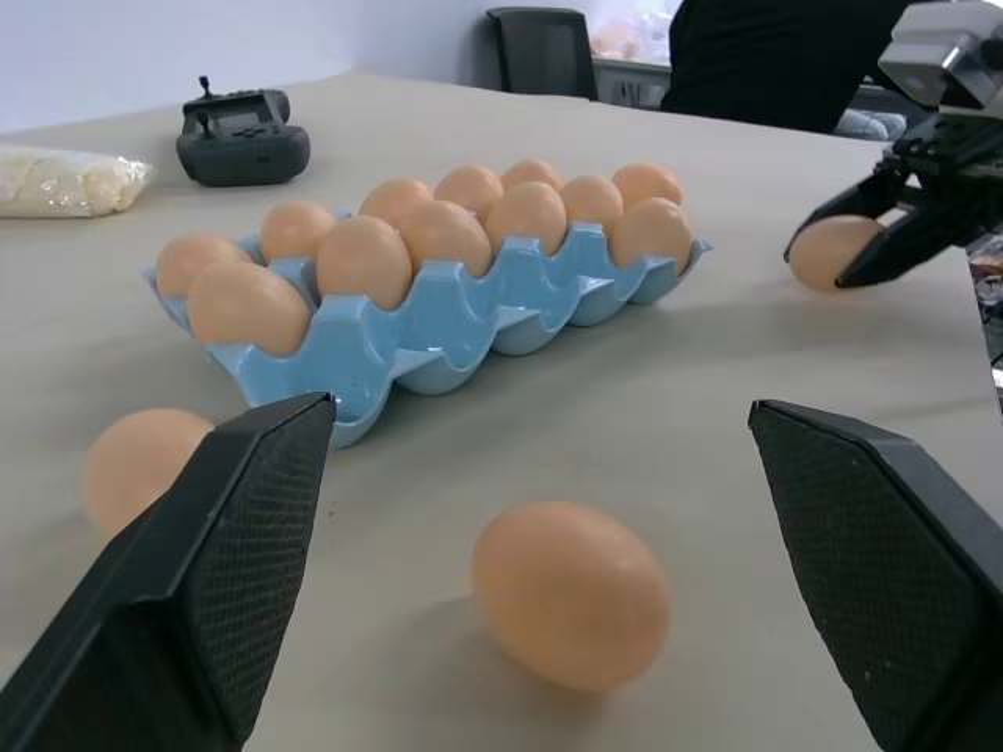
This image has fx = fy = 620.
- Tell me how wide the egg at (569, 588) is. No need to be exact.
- 5 cm
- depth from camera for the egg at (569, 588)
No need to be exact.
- 13 cm
